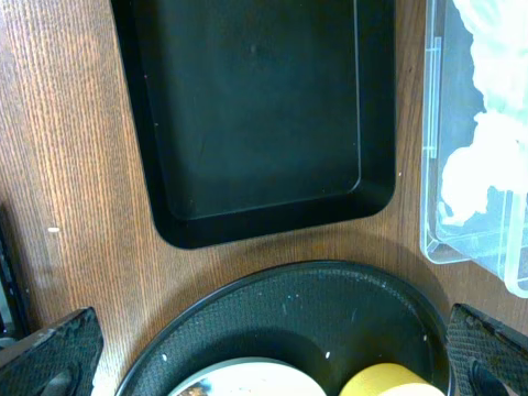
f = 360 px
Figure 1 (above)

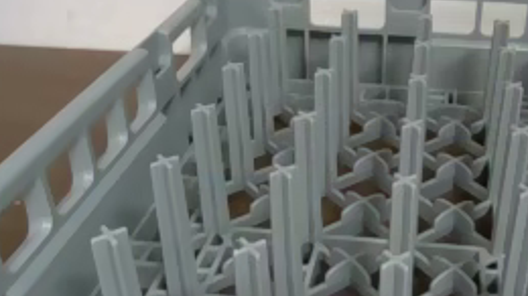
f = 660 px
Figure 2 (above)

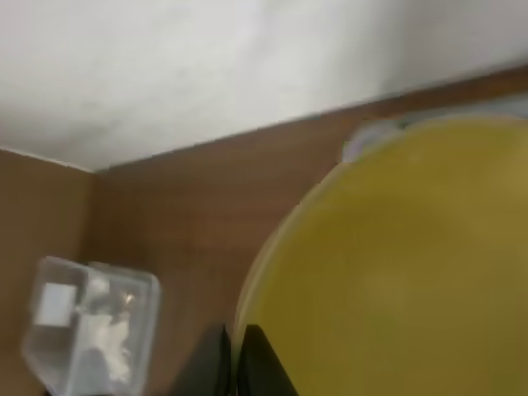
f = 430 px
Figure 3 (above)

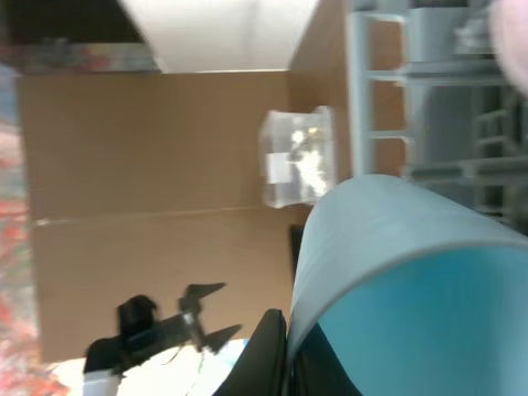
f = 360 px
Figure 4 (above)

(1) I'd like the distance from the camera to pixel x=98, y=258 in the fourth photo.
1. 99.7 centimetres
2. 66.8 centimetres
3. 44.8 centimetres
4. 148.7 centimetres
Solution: 1.
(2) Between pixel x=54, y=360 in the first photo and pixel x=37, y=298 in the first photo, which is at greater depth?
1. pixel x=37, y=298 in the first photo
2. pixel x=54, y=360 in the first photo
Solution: 1.
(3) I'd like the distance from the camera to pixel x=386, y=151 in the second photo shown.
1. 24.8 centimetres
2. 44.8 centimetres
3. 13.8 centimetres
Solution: 2.
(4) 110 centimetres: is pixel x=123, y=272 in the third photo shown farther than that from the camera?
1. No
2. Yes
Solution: 1.
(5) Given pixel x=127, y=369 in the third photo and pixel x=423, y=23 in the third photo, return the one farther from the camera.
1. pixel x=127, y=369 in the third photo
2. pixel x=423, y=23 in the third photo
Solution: 1.
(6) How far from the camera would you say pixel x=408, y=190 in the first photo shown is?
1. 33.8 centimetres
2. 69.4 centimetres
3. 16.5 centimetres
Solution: 1.
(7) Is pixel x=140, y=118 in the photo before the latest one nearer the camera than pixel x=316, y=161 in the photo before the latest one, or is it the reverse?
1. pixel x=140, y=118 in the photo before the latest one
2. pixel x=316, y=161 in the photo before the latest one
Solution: 2.
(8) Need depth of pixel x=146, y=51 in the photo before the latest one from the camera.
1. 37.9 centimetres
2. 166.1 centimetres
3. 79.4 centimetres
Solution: 1.
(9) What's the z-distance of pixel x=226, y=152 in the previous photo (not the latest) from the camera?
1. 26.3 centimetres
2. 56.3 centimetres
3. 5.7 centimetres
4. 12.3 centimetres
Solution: 2.
